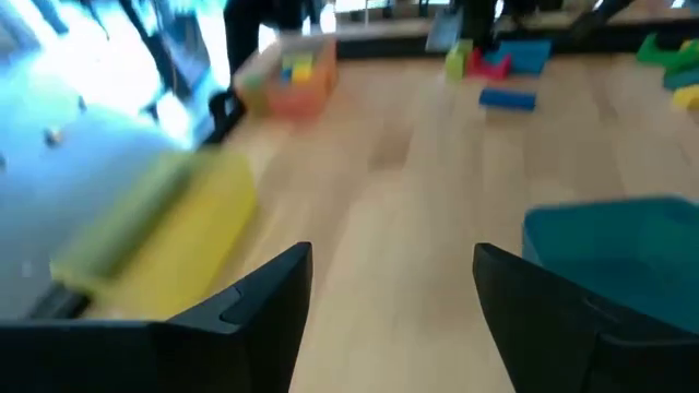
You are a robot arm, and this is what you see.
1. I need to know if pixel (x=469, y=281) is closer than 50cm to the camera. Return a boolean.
True
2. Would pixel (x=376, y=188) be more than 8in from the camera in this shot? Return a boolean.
True
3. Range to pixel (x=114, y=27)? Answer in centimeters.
Around 333.3cm.
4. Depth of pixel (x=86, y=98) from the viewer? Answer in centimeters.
I'd estimate 294.1cm.
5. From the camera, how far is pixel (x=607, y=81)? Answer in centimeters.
Looks like 50.1cm.
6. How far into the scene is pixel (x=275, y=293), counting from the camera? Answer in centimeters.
Maybe 7.2cm.
